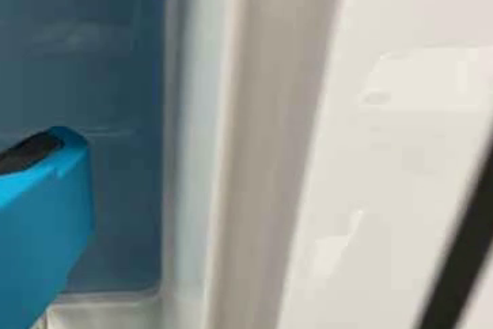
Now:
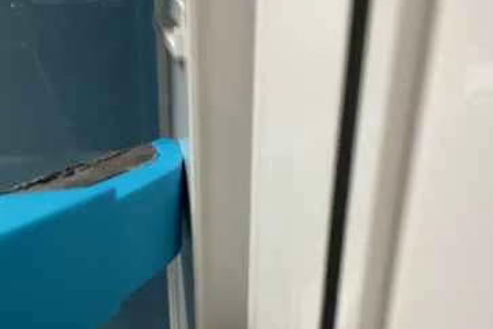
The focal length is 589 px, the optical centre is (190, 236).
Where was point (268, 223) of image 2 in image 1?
[355, 84]
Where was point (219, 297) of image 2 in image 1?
[248, 202]
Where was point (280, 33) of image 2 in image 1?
out of view
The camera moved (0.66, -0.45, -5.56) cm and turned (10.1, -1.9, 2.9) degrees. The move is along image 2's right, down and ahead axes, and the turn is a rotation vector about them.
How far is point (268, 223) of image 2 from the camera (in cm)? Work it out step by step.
Match in image 1: (355, 84)
Lens distortion: small
Corrected for the turn = (355, 84) rotated by (-10.1, 1.9, -2.9) degrees = (366, 182)
Shift in x = 366 - 268 = 98 px
Pixels from centre = 366 - 190 = 176 px
Depth = (focal length × move right - pixels from centre × move ahead) / shift = (589 × 0.66 - 176 × (-5.56)) / 98 = (388.74 - (-978.56)) / 98 = 1367.3 / 98 = 14.0 cm
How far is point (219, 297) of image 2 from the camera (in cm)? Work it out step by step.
Match in image 1: (248, 202)
Lens distortion: small
Corrected for the turn = (248, 202) rotated by (-10.1, 1.9, -2.9) degrees = (269, 303)
Shift in x = 269 - 219 = 50 px
Pixels from centre = 269 - 190 = 79 px
Depth = (focal length × move right - pixels from centre × move ahead) / shift = (589 × 0.66 - 79 × (-5.56)) / 50 = (388.74 - (-439.24)) / 50 = 827.98 / 50 = 16.6 cm
